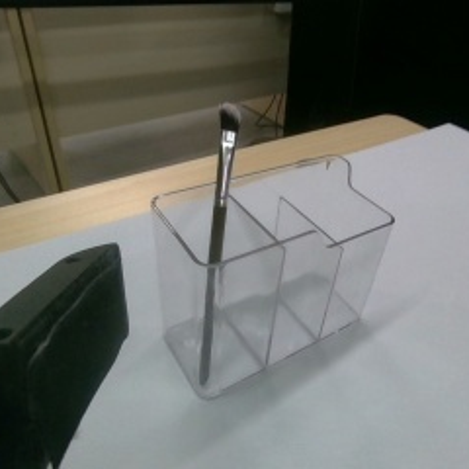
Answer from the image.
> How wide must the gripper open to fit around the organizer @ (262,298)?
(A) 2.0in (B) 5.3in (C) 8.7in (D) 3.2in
B
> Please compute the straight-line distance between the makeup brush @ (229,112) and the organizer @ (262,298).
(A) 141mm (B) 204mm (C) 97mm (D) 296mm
C
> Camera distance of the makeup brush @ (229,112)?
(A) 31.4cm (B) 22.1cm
B
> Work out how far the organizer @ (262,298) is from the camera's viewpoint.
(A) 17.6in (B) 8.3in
B
